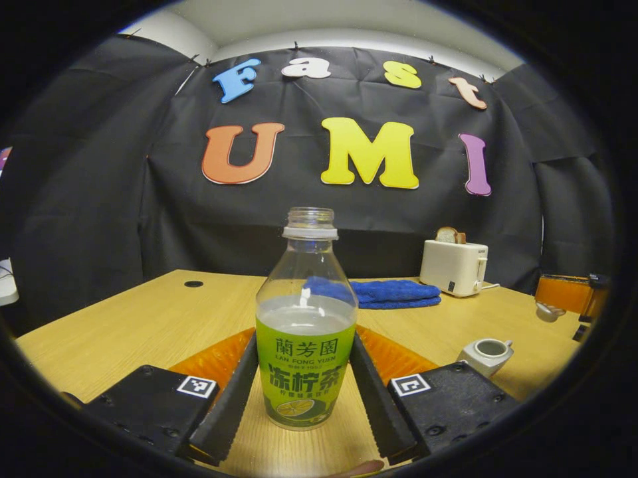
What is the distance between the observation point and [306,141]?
2.066ft

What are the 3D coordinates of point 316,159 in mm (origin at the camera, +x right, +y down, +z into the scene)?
(-4, -286, 627)

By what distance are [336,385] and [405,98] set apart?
1.00 m

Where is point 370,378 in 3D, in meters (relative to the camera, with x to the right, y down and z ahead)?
(0.026, 0.074, 0.078)

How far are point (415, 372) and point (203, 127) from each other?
915 mm

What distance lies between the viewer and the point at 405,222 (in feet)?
2.08

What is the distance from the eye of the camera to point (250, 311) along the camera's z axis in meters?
0.35

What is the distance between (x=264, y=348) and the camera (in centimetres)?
10.1

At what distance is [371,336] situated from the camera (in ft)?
0.39

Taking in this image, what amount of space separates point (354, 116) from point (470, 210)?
0.57m

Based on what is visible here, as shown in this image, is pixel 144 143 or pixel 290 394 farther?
pixel 144 143

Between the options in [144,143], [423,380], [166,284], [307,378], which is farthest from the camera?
[144,143]

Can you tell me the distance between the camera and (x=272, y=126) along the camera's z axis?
0.63m

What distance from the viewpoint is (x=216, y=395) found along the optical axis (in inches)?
2.19

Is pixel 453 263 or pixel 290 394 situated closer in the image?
pixel 290 394

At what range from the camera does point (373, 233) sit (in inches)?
24.52

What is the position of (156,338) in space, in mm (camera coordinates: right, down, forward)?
(-226, 161, 202)

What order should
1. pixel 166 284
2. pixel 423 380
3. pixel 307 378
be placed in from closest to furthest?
pixel 423 380 → pixel 307 378 → pixel 166 284

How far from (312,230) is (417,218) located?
24.63 inches

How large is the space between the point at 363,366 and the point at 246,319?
27.9cm

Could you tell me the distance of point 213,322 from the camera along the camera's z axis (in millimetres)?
290

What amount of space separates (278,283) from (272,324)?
25 millimetres

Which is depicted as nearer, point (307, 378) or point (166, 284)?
point (307, 378)
